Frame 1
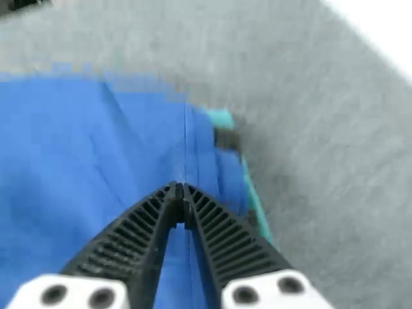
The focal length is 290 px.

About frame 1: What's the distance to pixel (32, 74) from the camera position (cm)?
roughly 27.3 cm
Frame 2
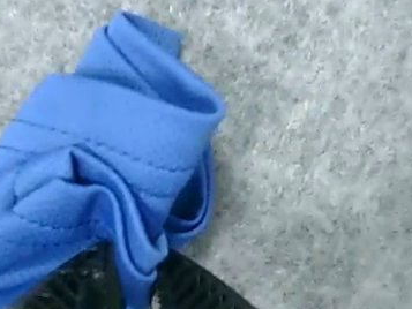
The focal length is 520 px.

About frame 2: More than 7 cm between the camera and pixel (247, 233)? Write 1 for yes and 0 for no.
1
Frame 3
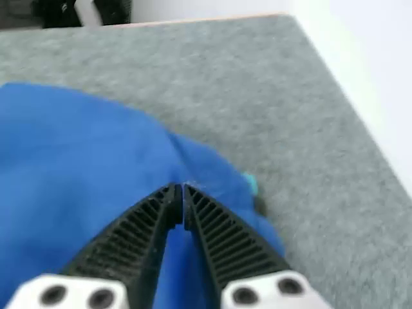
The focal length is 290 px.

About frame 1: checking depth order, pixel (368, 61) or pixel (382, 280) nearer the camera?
pixel (382, 280)
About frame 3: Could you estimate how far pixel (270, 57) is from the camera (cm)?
roughly 33.2 cm
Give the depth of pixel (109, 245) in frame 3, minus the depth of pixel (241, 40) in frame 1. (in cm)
-19.3 cm
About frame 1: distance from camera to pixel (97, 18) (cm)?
roughly 29.3 cm
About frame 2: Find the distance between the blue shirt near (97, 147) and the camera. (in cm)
roughly 11.8 cm
